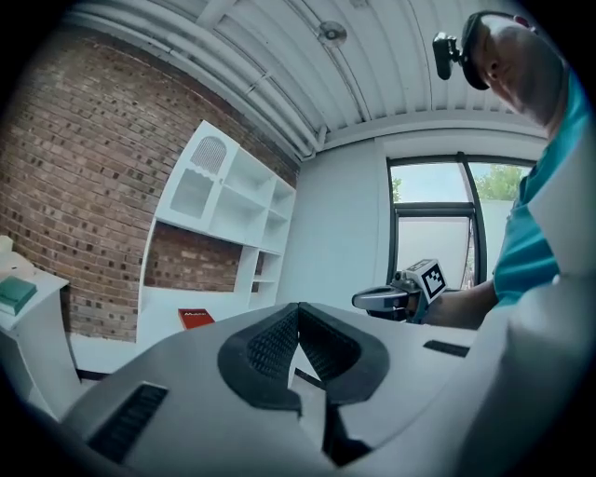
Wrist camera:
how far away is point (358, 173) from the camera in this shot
Approximately 135.6 cm.

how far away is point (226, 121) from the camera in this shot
Approximately 101.4 cm.

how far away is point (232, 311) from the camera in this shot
Approximately 90.3 cm.

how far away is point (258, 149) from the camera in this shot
Approximately 133.6 cm.

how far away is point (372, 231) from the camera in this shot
Approximately 114.9 cm.

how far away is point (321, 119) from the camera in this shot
Approximately 144.3 cm.

